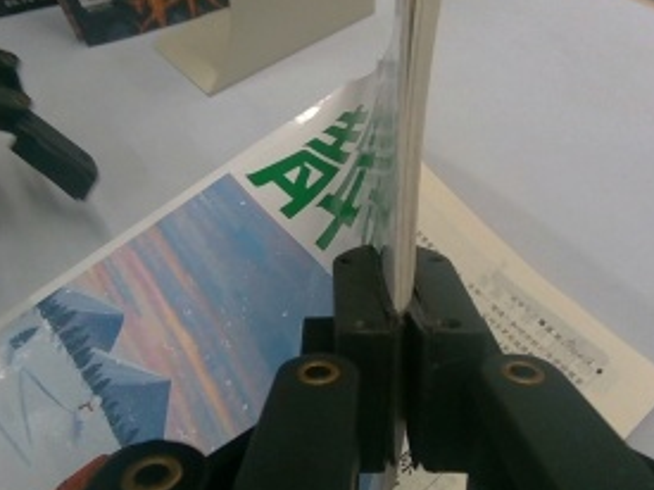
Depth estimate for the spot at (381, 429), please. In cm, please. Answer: Somewhere near 8.1 centimetres.
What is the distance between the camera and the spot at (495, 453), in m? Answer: Roughly 0.064 metres from the viewpoint.
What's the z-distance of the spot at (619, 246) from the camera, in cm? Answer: Around 23.5 centimetres.
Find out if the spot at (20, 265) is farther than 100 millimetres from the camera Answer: Yes.
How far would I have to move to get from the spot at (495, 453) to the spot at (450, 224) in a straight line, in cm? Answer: Close to 19.4 centimetres.
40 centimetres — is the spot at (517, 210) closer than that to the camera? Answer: Yes.
